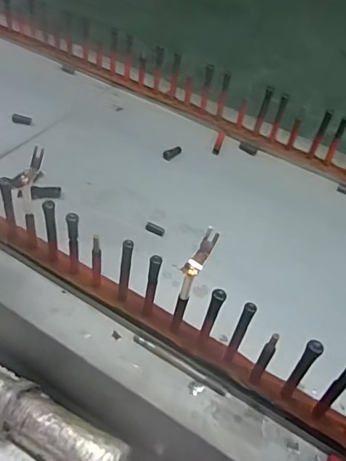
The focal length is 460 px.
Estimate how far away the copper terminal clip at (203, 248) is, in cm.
67.2
